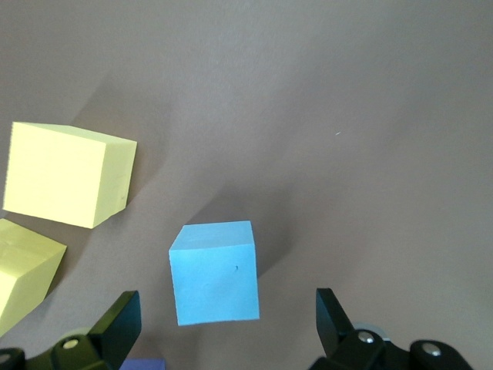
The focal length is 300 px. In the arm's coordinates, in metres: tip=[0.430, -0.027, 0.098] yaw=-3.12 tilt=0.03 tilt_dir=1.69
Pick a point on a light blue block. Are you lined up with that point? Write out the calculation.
Light blue block: pixel (212, 262)
Where the gripper would land: (231, 261)
Gap right in the picture: about -0.014 m
Gap up in the picture: about -0.001 m
Picture right, in the arm's axes = (cos(yaw), sin(yaw)) = (cos(-3.12), sin(-3.12)) = (-1.000, -0.022)
Picture up, in the arm's axes = (-sin(yaw), cos(yaw)) = (0.022, -1.000)
Move = gap right * picture right + gap up * picture up = -0.014 * (-1.000, -0.022) + (-0.001) * (0.022, -1.000) = (0.014, 0.001) m
Target = tip + move = (0.430, -0.027) + (0.014, 0.001) = (0.444, -0.026) m
Length of the move = sqrt(0.014^2 + 0.001^2) = 0.014 m
Lined up (within 0.02 m)? 0.014 < 0.02, so yes
